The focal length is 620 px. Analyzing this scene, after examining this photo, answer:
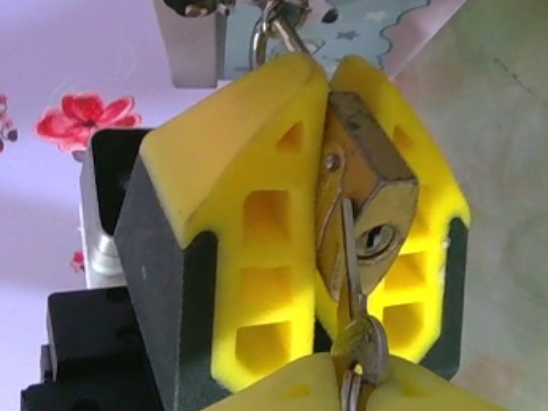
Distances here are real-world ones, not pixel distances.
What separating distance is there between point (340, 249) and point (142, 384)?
6.6cm

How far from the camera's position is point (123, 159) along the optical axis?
200 mm

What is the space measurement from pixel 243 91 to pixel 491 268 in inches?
4.73

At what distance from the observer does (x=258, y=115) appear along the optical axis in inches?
4.24

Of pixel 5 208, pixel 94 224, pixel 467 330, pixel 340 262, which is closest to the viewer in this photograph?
pixel 340 262

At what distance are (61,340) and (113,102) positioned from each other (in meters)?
0.651

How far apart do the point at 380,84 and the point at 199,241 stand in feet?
0.146

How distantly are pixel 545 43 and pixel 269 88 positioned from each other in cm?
7.7

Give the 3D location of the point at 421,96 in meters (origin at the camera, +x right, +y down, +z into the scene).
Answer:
(0.058, -0.043, 0.235)

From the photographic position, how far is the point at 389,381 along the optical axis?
0.083 meters

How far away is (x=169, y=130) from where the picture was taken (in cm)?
12.2

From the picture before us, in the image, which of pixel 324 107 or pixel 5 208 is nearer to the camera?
pixel 324 107

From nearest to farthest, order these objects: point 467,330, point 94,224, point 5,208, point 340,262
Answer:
point 340,262, point 94,224, point 467,330, point 5,208

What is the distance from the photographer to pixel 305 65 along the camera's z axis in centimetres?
11.0

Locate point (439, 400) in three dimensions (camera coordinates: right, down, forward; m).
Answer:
(0.020, 0.024, 0.077)

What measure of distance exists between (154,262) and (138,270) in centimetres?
1.3

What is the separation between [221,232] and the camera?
0.106 meters

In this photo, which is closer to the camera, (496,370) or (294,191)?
(294,191)

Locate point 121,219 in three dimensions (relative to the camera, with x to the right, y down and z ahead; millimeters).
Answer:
(-33, 3, 141)

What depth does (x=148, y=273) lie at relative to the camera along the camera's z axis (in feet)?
0.403

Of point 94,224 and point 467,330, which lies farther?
point 467,330

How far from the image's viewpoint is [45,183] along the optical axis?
761 mm

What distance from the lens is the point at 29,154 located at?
759 mm
